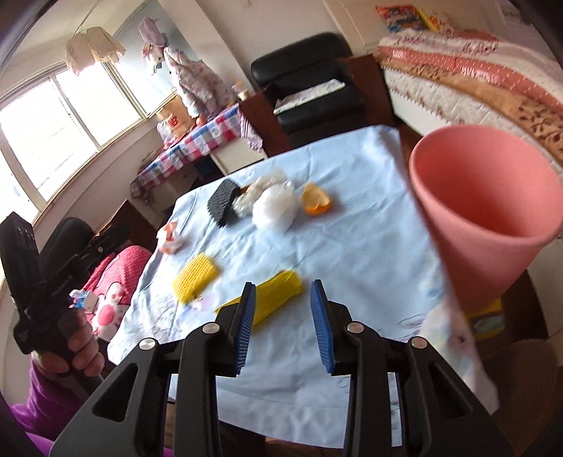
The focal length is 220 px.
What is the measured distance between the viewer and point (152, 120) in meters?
1.954

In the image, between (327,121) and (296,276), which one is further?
(327,121)

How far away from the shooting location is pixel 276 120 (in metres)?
1.260

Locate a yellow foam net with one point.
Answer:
(194, 277)

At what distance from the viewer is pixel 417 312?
144 mm

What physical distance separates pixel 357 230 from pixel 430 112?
906 mm

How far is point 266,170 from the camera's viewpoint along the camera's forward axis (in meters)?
0.431

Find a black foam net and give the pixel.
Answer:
(221,202)

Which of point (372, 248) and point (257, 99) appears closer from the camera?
point (372, 248)

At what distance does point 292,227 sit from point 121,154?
7.180 ft

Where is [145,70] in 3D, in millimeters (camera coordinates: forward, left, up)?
(1477, 1462, 1723)

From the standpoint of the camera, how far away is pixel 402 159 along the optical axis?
28.3 centimetres

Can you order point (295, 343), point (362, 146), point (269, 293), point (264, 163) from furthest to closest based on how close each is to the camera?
point (264, 163) > point (362, 146) > point (269, 293) > point (295, 343)

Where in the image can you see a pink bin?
(485, 207)

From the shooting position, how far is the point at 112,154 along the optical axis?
1498 millimetres

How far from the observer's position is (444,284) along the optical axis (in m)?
0.141

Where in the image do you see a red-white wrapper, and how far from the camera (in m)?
(170, 235), 0.395 m

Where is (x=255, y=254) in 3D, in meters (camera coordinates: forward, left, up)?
(0.291, 0.036, -0.030)

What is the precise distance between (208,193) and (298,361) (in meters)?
0.433

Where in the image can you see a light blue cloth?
[352,225]

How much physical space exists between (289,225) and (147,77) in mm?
2543

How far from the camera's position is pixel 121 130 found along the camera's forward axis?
1.698m
